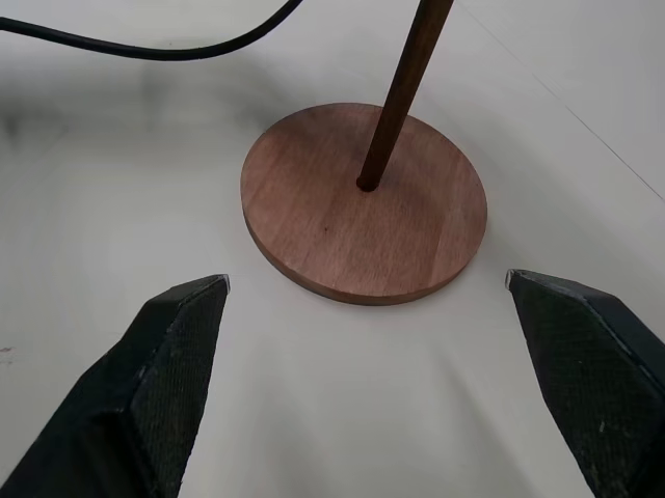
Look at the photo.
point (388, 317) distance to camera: 20.7 centimeters.
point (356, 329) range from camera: 20.2 centimeters.
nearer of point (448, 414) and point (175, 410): Point (175, 410).
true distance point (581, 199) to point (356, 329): 18.3 centimeters.
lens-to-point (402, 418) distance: 18.1 centimeters.
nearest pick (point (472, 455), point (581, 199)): Point (472, 455).
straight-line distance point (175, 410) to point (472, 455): 15.2 centimeters.
